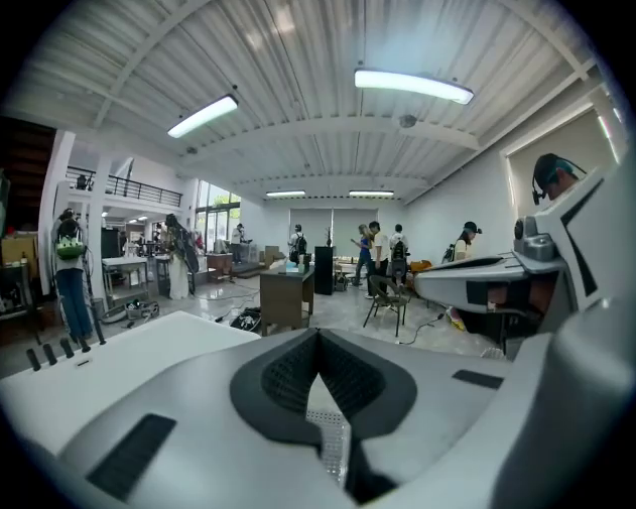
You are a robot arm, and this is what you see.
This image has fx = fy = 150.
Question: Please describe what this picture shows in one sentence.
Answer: The picture shows a wide-angle view of a bright, workshop-like room in which several people, some wearing headgear, stand among desks and equipment, with a large grey device in the foreground.

Question: Find the depth of the spot at pixel (296, 198). In feet, please.
Answer: 15.7

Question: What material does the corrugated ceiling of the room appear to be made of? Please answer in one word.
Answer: Metal

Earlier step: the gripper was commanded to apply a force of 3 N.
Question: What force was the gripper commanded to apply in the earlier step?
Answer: The gripper was commanded to apply a force of 3 N.

Question: If I'm looking through this camera, how far away is the spot at pixel (323, 219)? In feet, please.
Answer: 16.0

Question: Along the viewing direction, how far away is the dark desk seen at (287, 296)? In feet, please.
Answer: 4.9

Question: Which is at less depth: the spot at pixel (365, 118) or the spot at pixel (410, 237)?
Answer: spot at pixel (365, 118)

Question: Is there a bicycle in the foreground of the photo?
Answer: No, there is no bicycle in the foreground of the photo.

